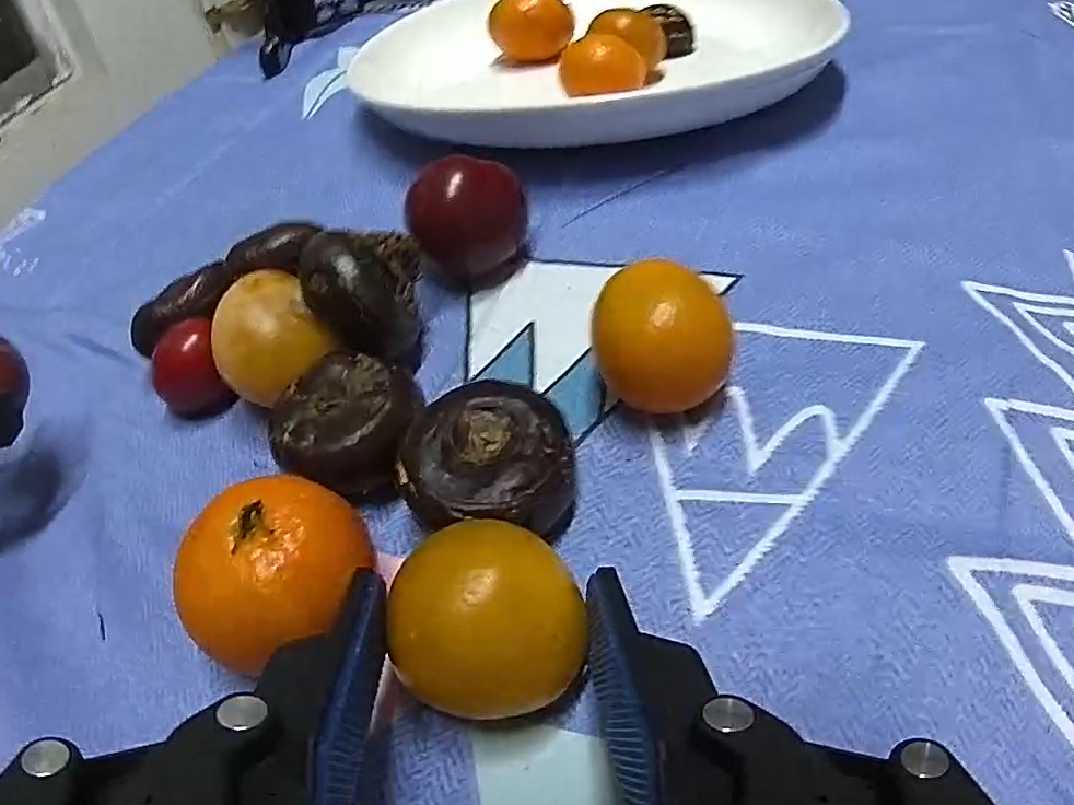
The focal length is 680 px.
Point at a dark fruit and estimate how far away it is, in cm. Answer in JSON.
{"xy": [492, 448], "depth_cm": 14.6}
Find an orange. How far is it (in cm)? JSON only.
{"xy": [267, 558], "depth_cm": 11.9}
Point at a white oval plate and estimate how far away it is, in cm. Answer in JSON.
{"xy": [431, 73], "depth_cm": 34.3}
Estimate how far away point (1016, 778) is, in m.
0.084
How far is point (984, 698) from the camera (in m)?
0.097
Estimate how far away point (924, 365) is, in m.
0.155
